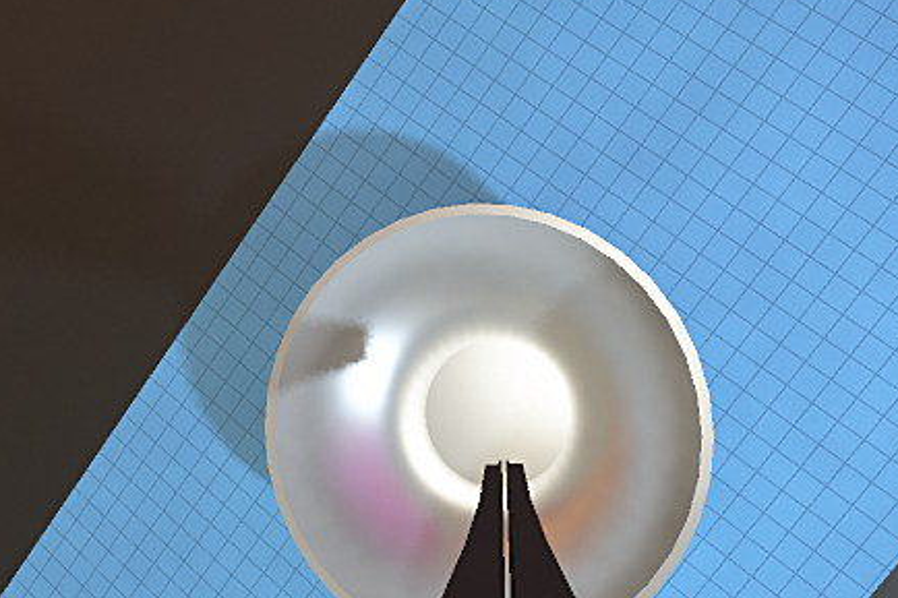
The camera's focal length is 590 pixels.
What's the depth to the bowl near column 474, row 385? 8.2 in.
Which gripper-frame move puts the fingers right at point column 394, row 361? 1.5 in left; 0.2 in up; 2.5 in forward.
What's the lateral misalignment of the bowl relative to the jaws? 0.4 in left.
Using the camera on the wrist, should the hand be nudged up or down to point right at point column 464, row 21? Up.
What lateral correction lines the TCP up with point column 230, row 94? 4.2 in left.
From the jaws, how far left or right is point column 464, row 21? 0.5 in left.
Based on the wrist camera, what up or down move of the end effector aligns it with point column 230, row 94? 3.7 in up.
